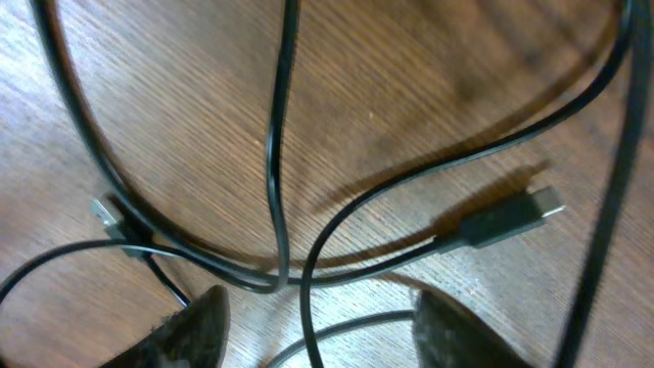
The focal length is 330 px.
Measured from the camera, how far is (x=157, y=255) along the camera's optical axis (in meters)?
0.150

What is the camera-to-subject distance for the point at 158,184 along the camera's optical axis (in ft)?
0.436

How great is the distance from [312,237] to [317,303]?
0.034m

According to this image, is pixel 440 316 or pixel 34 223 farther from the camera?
pixel 34 223

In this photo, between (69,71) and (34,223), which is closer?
(69,71)

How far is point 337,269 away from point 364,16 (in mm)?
93

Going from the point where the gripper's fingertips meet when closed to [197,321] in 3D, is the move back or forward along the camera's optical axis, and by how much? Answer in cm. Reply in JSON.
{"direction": "back", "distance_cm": 2.3}

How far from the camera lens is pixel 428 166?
0.111 metres

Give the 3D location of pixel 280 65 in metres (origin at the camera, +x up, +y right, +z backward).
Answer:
(0.037, -0.014, -0.105)

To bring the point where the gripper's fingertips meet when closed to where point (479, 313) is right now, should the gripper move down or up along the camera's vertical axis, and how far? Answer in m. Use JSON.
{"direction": "down", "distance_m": 0.018}

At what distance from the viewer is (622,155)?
10.0cm

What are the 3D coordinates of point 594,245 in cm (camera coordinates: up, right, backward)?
(-2.2, 9.3, -11.3)

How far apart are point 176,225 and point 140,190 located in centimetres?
2.0

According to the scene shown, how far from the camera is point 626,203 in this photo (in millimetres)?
105

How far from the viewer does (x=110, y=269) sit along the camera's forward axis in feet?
0.522

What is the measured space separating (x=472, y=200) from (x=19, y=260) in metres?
0.216

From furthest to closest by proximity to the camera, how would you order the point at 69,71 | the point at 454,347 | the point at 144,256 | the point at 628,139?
the point at 144,256
the point at 69,71
the point at 628,139
the point at 454,347

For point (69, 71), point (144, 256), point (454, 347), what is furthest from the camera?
point (144, 256)

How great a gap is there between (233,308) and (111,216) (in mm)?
68

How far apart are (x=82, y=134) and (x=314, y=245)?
3.95 inches

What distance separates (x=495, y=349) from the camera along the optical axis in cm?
6.1

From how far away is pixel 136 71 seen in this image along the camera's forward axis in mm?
115

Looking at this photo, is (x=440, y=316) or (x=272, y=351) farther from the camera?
(x=272, y=351)

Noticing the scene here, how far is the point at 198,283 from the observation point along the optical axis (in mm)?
153

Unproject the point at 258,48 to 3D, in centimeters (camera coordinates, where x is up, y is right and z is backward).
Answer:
(4.2, -2.1, -10.5)

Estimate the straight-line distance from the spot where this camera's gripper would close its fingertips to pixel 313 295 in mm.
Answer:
52

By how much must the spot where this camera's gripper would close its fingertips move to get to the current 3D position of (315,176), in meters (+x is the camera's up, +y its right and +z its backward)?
(0.037, -0.003, -0.025)
